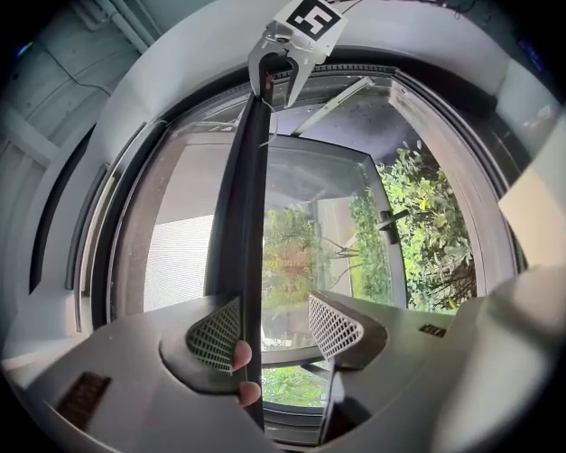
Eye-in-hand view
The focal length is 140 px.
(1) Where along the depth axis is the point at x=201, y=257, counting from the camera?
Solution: approximately 30.1 centimeters
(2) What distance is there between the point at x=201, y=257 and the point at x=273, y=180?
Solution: approximately 29.5 centimeters
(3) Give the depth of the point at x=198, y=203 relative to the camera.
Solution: approximately 34.6 centimeters
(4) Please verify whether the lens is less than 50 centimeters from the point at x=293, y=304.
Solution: yes
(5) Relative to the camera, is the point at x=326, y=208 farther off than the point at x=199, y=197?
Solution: yes
